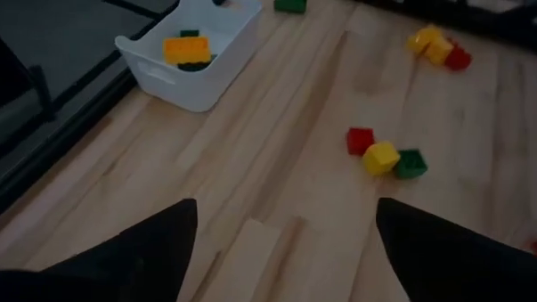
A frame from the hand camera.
In which lateral direction, left or right, does the small yellow block at (381, 157) sit relative to the gripper?
Right, as far as I can tell.
How far in front of the tool tip does the small yellow block at (381, 157) sit along the tool axis, ignoring sideways offset, in m? No need to be exact.
Roughly 0.25m.
